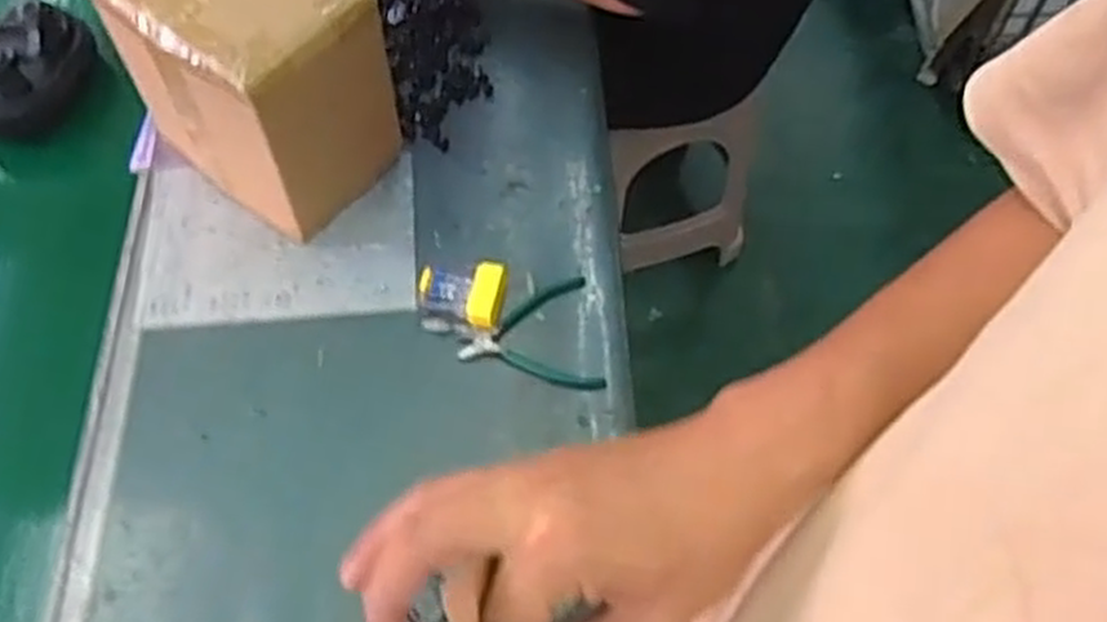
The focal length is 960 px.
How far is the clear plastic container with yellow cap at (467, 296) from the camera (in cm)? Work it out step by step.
Opposite edges: (415, 296), (505, 296)
Real size across the line of sight ≈ 9.2 cm
Apparent size = 505 - 415 = 90 px
Depth = focal length · real size / apparent size = 960 · 9.2 / 90 = 98.1 cm
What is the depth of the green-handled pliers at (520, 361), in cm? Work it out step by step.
Opposite edges: (459, 343), (606, 386)
Real size across the line of sight ≈ 15.4 cm
Apparent size = √((606 - 459)² + (386 - 343)²) = 153 px
Depth = focal length · real size / apparent size = 960 · 15.4 / 153 = 96.6 cm
